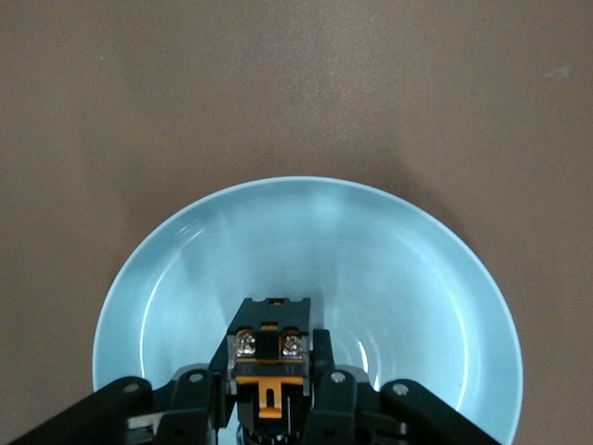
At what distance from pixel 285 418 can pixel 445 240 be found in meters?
0.093

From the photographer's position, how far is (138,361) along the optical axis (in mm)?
171

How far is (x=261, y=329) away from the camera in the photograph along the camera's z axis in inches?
4.96

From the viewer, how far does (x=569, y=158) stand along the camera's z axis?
15.5 centimetres

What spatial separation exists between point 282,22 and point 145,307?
14.1 cm

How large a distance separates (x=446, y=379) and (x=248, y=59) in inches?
6.68

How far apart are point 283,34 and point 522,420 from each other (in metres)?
0.214

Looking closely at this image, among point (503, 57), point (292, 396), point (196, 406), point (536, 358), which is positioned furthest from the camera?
point (536, 358)

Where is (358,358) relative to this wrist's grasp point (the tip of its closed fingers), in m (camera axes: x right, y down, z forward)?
(0.038, 0.000, 0.004)

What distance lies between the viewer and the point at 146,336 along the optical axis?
170mm

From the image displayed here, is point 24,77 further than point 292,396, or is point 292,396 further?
point 24,77

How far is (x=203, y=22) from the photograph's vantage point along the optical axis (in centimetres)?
15.2

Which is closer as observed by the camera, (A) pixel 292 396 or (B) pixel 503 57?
(A) pixel 292 396

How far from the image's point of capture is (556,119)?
152mm

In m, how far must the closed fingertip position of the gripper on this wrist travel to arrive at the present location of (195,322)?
0.043

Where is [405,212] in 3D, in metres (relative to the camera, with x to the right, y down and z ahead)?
(0.044, -0.006, 0.148)

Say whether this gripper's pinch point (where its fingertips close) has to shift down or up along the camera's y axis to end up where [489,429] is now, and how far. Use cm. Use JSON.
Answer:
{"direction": "down", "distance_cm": 2.9}

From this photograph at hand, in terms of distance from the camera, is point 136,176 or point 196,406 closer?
point 196,406

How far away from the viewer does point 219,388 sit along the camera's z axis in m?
0.121

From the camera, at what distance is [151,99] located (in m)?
0.159

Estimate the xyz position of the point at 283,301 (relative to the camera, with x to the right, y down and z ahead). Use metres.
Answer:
(-0.007, 0.031, 0.150)

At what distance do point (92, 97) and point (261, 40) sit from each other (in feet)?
0.263

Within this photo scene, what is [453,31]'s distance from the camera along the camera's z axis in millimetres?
149

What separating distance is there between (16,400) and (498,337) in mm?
239

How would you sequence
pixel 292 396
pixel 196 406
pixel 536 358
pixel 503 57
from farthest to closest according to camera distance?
pixel 536 358 > pixel 503 57 > pixel 292 396 > pixel 196 406

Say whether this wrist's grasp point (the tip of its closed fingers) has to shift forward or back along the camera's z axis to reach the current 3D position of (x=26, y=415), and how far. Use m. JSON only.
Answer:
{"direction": "forward", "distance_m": 0.022}

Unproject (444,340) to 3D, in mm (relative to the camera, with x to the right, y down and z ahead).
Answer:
(66, 52, 164)
